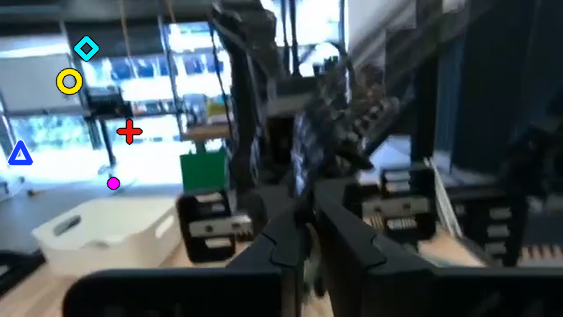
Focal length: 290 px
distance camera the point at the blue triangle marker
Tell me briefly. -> Roughly 10.6 feet.
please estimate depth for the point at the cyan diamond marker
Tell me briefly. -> Approximately 9.3 feet.
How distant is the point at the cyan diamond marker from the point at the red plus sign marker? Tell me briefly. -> Just about 3.0 feet.
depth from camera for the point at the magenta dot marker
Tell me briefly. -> Its depth is about 10.3 feet.
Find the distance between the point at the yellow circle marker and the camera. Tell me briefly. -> The camera is 9.8 feet from the point at the yellow circle marker.
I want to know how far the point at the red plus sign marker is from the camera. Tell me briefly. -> Depth: 10.3 feet.
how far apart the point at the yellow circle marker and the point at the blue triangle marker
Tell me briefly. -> ~3.5 feet
